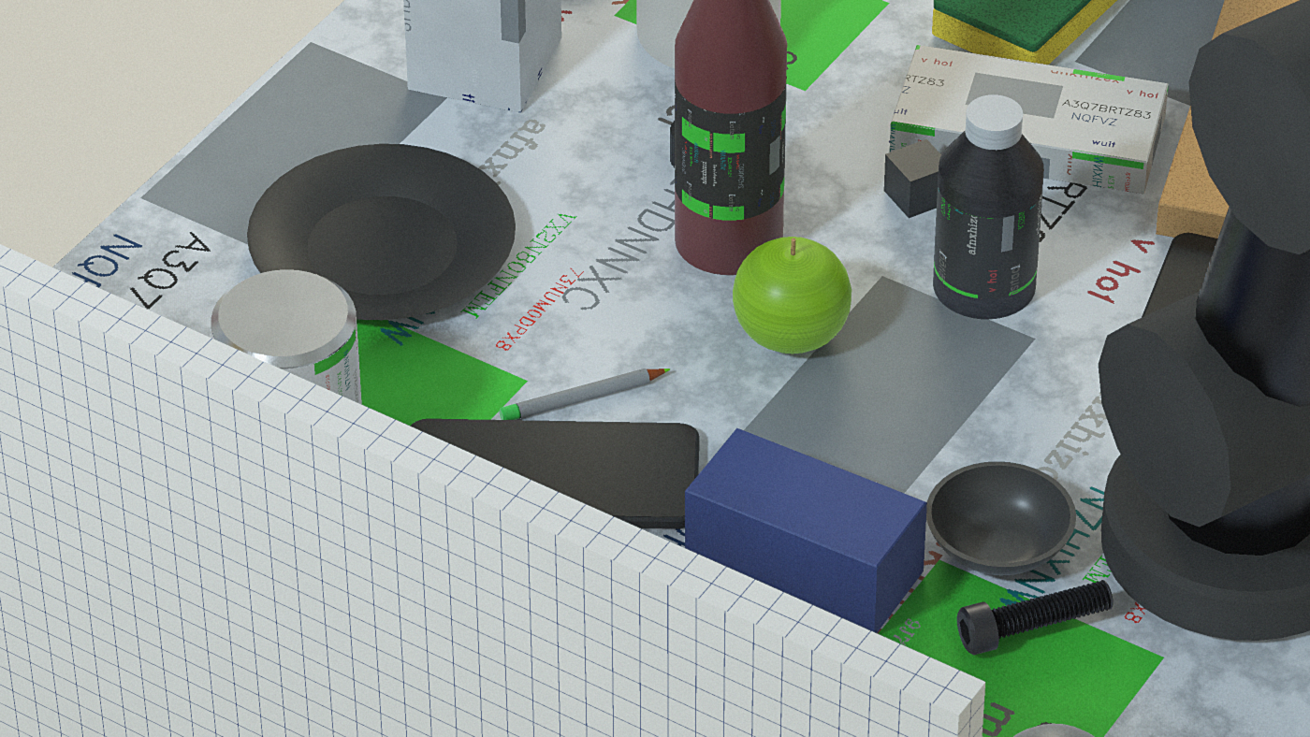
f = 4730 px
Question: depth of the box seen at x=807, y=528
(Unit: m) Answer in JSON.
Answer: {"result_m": 2.37}

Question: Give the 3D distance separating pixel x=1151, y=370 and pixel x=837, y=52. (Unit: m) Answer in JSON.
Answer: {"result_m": 0.47}

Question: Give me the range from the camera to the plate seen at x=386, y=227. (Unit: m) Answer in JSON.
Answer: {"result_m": 2.62}

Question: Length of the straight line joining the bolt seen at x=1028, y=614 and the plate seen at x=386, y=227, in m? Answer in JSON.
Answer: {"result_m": 0.46}

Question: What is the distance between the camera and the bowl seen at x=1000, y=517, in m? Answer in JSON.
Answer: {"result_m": 2.45}

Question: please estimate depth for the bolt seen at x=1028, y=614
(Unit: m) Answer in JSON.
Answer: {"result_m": 2.38}

